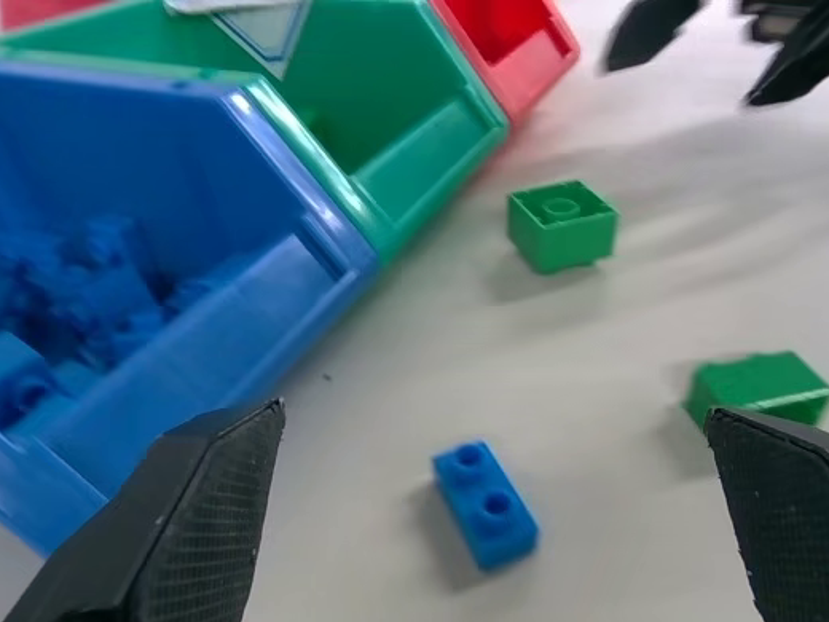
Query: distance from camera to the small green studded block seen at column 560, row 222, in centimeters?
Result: About 23.8cm
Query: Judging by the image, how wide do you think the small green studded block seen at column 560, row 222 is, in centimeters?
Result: About 4.2cm
